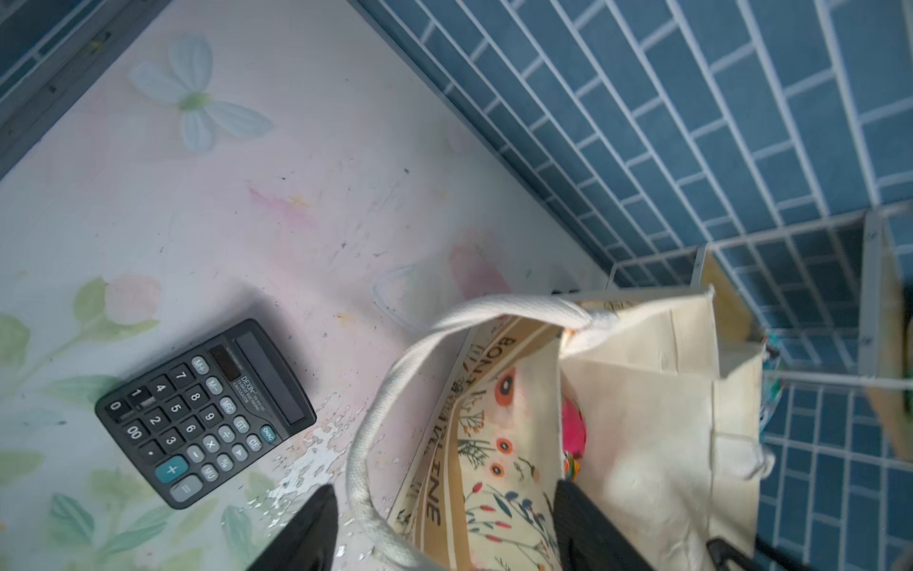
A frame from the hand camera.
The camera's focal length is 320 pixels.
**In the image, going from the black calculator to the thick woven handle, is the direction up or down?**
up

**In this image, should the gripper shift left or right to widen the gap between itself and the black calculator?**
right

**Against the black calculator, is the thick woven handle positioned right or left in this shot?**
right

